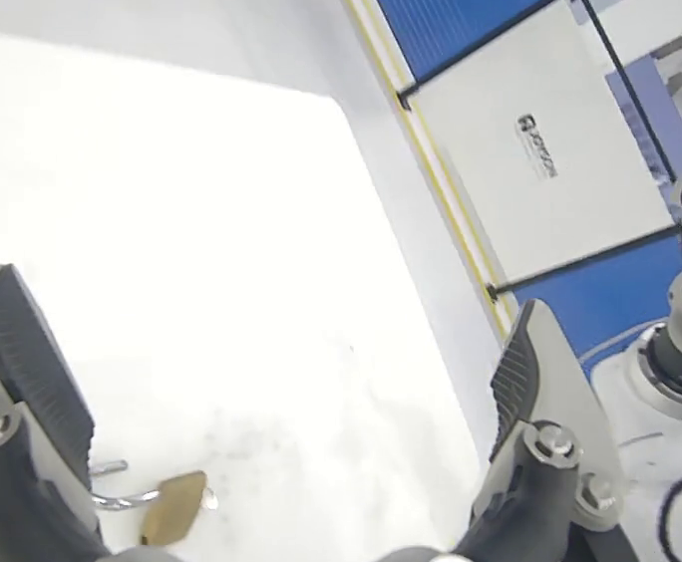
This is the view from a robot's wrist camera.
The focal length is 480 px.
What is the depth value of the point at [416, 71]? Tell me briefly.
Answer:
That's 3.19 meters.
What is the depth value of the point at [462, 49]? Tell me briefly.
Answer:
That's 3.04 meters.
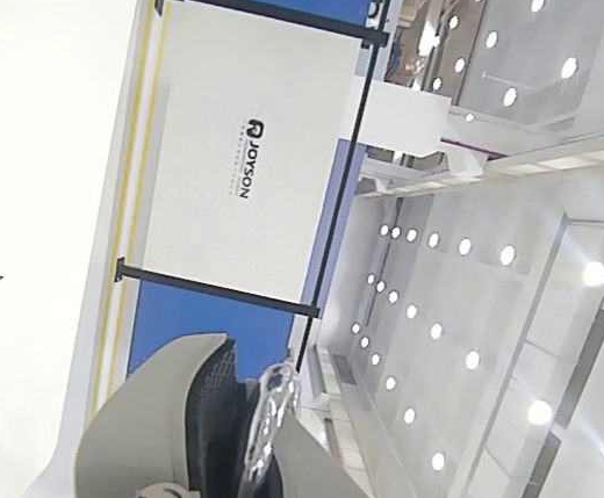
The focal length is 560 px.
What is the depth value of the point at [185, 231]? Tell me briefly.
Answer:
That's 3.36 meters.
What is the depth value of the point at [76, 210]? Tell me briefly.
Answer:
That's 0.58 meters.
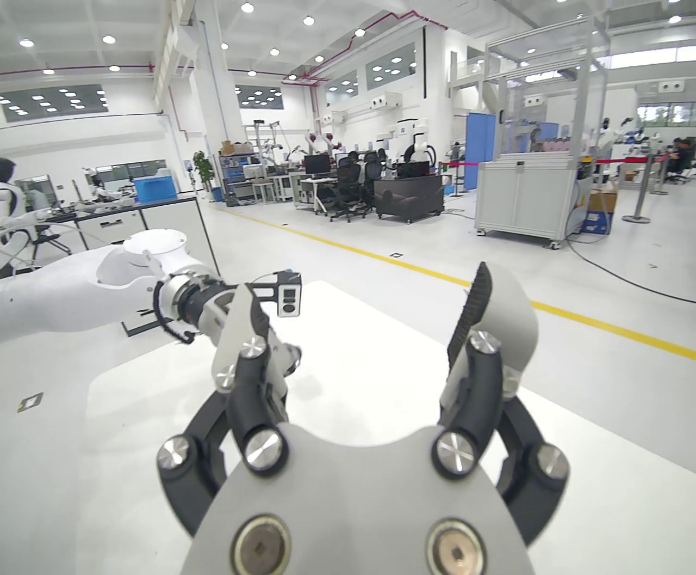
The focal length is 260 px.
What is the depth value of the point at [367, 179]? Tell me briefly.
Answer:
That's 5.27 meters.
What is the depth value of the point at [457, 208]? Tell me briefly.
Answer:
That's 4.98 meters.
